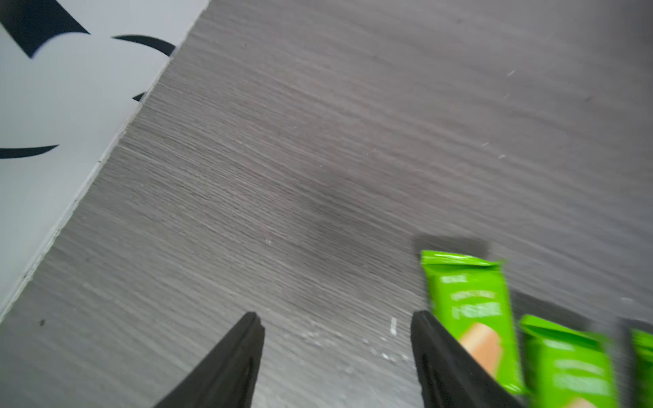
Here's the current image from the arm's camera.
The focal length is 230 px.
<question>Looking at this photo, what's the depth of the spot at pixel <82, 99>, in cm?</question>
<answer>20.8 centimeters</answer>
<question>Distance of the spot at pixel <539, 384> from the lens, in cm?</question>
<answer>13.7 centimeters</answer>
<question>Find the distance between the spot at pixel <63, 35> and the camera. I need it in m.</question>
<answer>0.224 meters</answer>
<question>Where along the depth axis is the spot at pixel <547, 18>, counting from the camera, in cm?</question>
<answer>21.4 centimeters</answer>
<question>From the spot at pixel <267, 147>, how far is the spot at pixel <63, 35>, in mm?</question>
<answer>242 millimeters</answer>
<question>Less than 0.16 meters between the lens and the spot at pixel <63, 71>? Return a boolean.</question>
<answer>false</answer>
